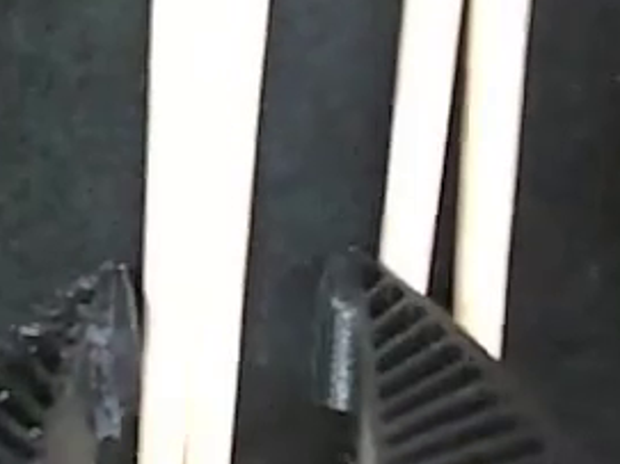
**Question:** Estimate the camera's range to point (493, 35).
**Answer:** About 11.9 cm from the camera.

**Question:** How much farther than point (10, 460) is point (170, 225) from the camera?
**Answer:** Approximately 2.6 cm.

**Question:** What depth would a depth sensor at the camera report for point (582, 138)?
**Answer:** It's 12.8 cm away.

**Question:** What's the depth of point (353, 300) in this frame?
**Answer:** I'd say 11.9 cm.

**Question:** How far does the camera sit from point (147, 218)?
**Answer:** Somewhere near 12.1 cm.

**Question:** What is the distance between the camera and point (518, 332)?
**Answer:** I'd estimate 13.8 cm.

